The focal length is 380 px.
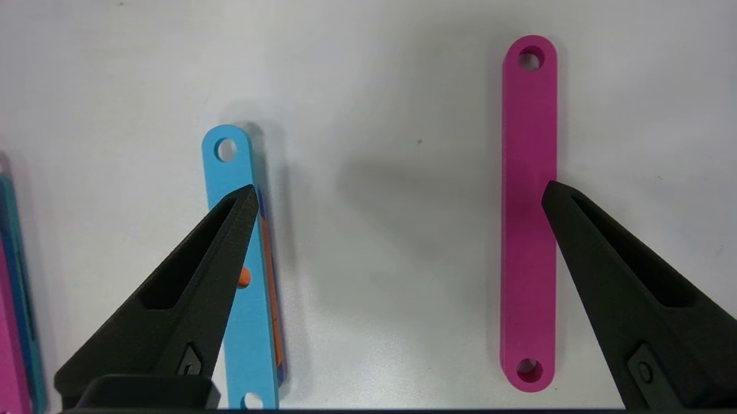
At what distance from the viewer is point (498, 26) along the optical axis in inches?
5.54

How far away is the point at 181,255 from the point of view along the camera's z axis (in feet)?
0.306

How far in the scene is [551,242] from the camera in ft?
0.438

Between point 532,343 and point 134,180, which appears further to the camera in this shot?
point 134,180

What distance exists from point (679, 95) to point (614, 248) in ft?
0.256

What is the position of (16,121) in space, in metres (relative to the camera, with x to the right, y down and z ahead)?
(-0.167, -0.042, 0.175)

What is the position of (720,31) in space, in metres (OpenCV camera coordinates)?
(0.121, -0.063, 0.130)

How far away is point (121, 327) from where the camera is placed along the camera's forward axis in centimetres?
7.3

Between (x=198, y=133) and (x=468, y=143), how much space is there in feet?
0.371

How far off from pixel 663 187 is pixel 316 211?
0.129 m

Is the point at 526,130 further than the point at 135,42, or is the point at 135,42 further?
the point at 135,42

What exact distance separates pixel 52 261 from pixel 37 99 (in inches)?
2.98

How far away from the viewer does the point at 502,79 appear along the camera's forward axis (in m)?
0.141

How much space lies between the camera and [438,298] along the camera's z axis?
0.146 meters

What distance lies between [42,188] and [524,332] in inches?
8.65

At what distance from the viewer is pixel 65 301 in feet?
0.566

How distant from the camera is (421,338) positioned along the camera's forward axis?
147mm

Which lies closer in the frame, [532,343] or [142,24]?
[532,343]

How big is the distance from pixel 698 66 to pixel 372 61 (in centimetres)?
11.6

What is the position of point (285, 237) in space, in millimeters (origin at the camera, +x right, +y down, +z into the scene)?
(-35, 11, 155)

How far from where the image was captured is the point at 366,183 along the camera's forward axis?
0.150 metres
